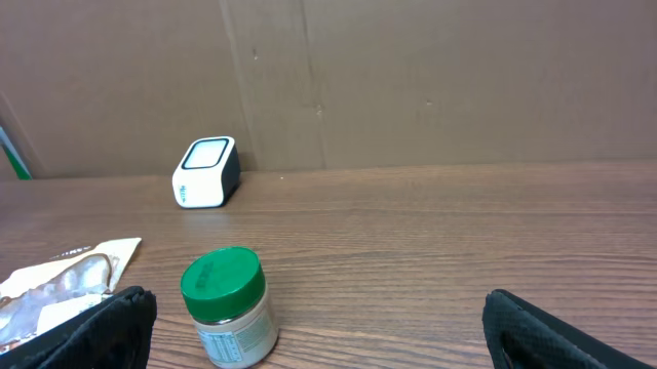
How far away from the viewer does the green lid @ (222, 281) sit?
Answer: 26cm.
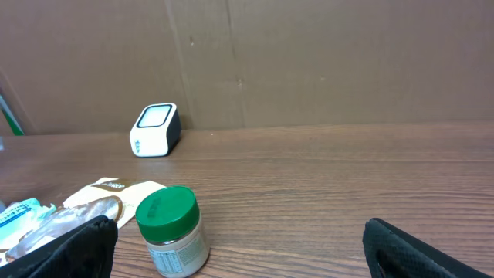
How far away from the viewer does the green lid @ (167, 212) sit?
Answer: 26cm.
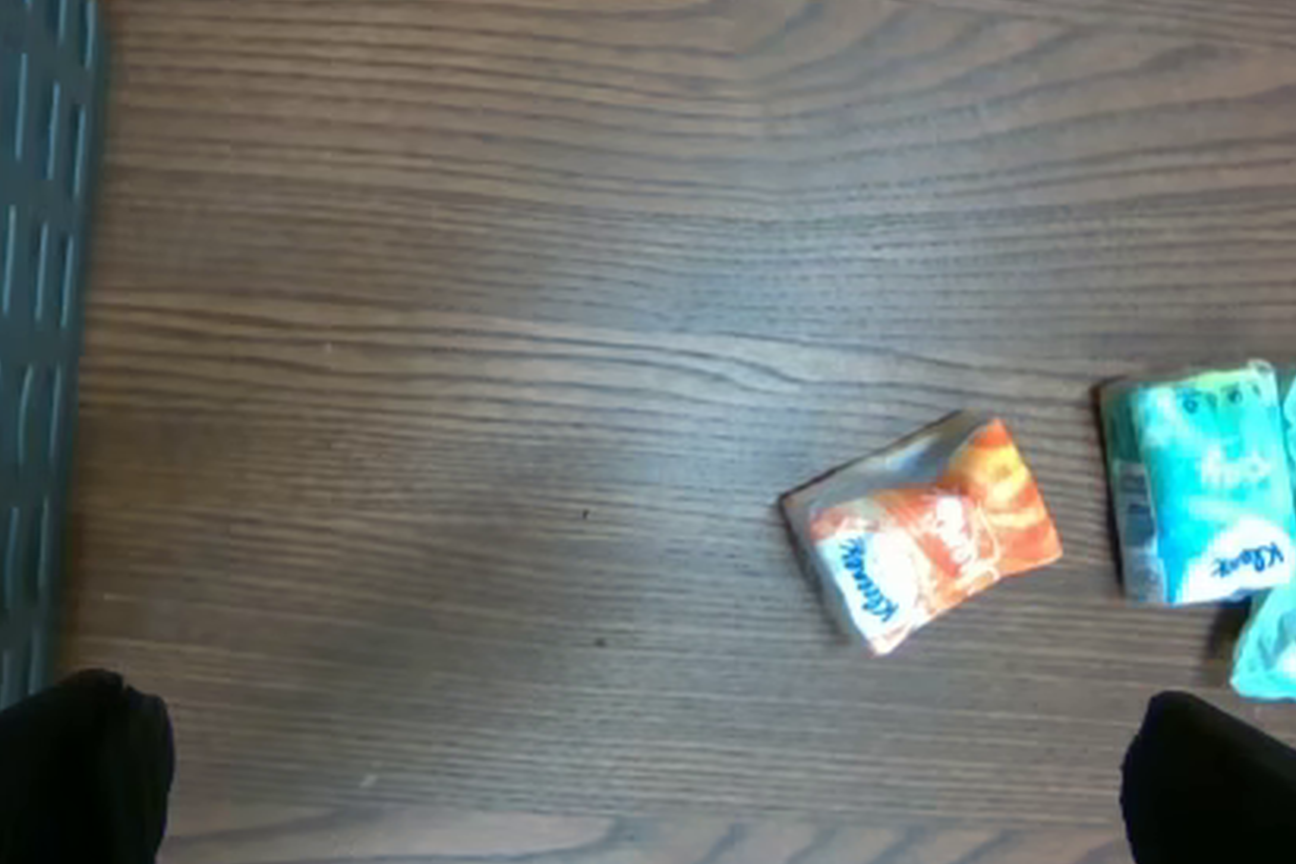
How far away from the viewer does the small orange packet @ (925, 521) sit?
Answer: 32cm.
